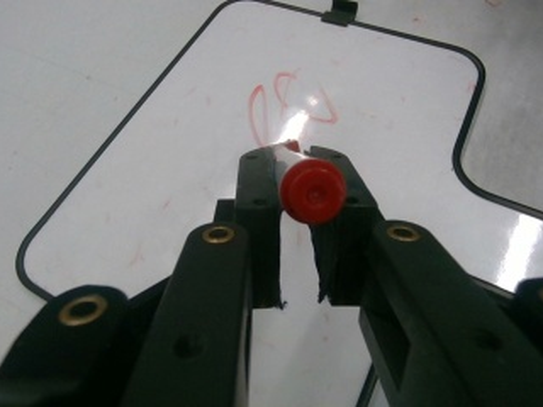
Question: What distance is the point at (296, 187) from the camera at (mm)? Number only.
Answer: 82

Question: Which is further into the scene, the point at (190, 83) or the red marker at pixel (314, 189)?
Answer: point at (190, 83)

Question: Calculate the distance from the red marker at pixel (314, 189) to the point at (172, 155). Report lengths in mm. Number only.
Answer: 114

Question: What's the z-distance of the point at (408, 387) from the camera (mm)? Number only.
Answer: 64

